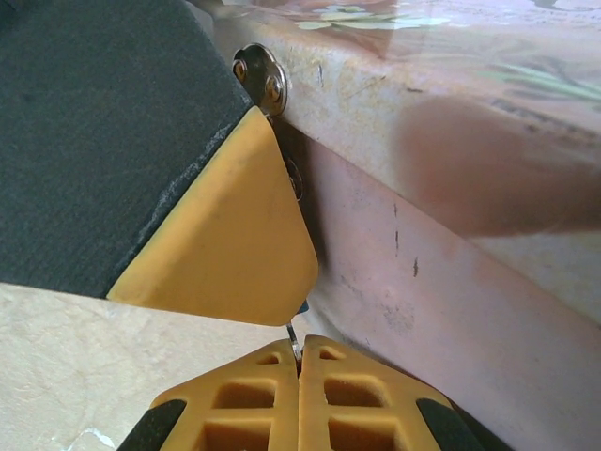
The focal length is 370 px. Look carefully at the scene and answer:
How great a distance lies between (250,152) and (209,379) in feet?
0.15

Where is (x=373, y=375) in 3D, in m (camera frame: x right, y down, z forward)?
(0.015, 0.030, 0.072)

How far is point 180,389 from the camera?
0.07 metres

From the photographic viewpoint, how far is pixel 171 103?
0.06m

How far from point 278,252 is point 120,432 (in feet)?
0.58

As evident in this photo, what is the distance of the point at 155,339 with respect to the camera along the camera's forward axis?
0.21 metres

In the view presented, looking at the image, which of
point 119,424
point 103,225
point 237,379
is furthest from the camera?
point 119,424

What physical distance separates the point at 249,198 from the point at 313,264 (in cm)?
2.5

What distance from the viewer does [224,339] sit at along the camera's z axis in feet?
0.65

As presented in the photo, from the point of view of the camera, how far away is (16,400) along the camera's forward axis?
0.21m

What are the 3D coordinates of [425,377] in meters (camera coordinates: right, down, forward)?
(0.025, 0.030, 0.071)

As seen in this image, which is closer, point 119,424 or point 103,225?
point 103,225

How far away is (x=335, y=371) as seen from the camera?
7.4 centimetres

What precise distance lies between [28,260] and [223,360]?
15.9 centimetres

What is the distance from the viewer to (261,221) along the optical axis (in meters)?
0.06

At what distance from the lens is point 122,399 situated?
19.4 cm

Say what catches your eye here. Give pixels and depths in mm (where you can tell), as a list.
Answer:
- padlock [303, 306]
- thin metal key [293, 334]
- silvery hasp [261, 75]: 70 mm

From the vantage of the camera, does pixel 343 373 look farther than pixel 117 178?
Yes
